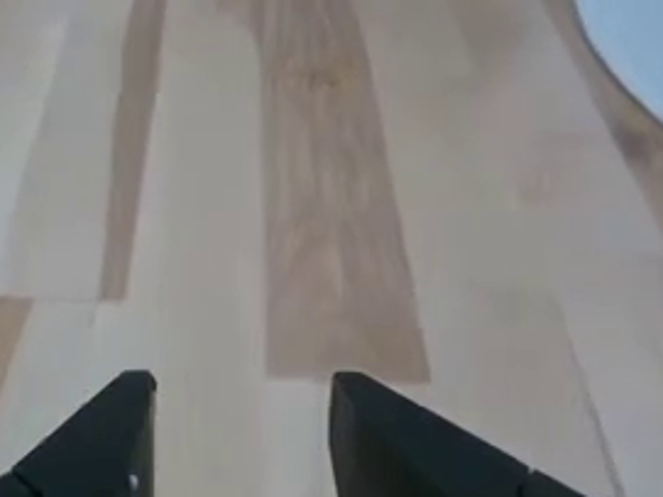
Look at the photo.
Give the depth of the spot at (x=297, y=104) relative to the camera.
324 mm.
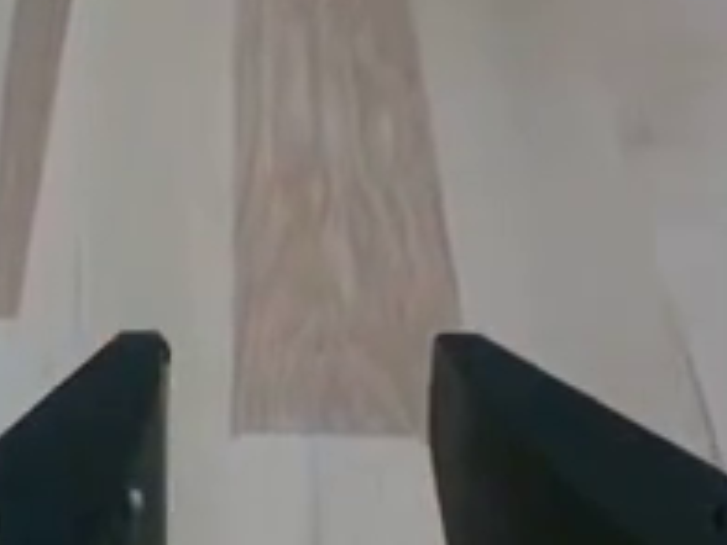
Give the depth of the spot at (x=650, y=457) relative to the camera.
83 mm.
